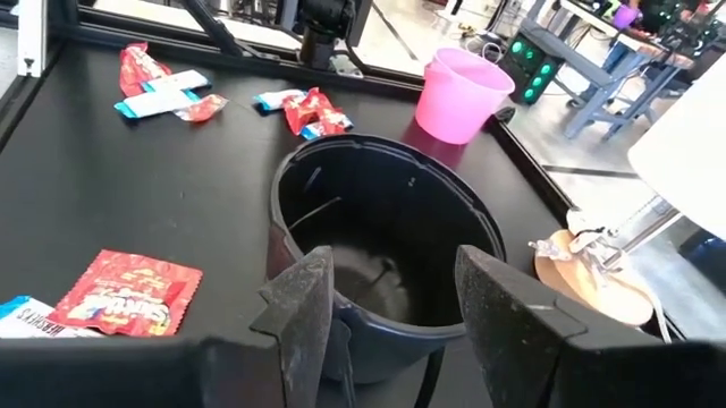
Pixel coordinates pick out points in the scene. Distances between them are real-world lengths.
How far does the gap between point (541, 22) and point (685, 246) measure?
93.37 inches

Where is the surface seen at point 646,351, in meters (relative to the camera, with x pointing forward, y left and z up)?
(0.046, -0.036, -0.019)

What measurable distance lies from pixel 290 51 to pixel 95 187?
0.418 meters

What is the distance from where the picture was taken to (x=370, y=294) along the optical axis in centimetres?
36.0

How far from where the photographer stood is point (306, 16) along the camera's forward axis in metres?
0.578

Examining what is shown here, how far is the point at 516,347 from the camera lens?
0.244 feet

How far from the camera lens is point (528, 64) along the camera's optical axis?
3.345 metres

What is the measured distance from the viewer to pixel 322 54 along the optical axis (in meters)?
0.618

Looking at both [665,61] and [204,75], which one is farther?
[665,61]

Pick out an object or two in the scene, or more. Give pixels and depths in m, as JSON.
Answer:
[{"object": "black pumpkin bucket", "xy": [386, 245], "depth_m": 0.378}]

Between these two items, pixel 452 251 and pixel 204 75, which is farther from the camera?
pixel 204 75

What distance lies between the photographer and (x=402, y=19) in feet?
13.182

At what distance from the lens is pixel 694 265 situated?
2343 millimetres

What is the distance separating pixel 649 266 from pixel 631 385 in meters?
2.724

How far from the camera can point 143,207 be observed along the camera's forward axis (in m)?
0.353

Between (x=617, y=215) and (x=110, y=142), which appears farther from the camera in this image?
(x=617, y=215)

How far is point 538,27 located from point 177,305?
4.090 metres

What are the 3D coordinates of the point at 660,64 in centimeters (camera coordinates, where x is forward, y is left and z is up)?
(304.5, -249.9, 115.1)
